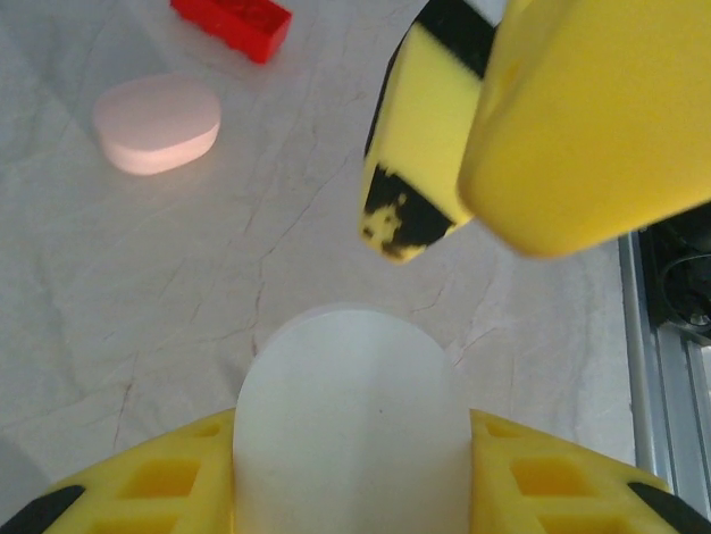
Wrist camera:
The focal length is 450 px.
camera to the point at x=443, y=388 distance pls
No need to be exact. Approximately 7 cm.
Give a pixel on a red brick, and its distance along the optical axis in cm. x=232, y=21, 26 cm
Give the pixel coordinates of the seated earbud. I don't see a seated earbud.
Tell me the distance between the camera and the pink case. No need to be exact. That's 21 cm.
